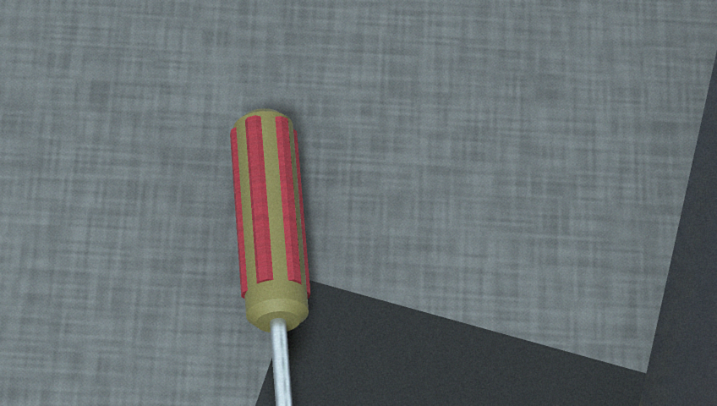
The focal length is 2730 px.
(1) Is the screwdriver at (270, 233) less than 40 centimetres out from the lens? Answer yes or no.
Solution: no
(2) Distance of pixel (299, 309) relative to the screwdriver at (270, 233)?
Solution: 2.8 centimetres
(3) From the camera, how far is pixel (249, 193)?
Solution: 89.9 centimetres
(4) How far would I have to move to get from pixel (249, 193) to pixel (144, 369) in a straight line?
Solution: 6.8 centimetres
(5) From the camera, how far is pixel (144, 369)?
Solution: 88.4 centimetres
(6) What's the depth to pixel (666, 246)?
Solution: 91.9 centimetres
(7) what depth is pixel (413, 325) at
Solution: 89.7 centimetres
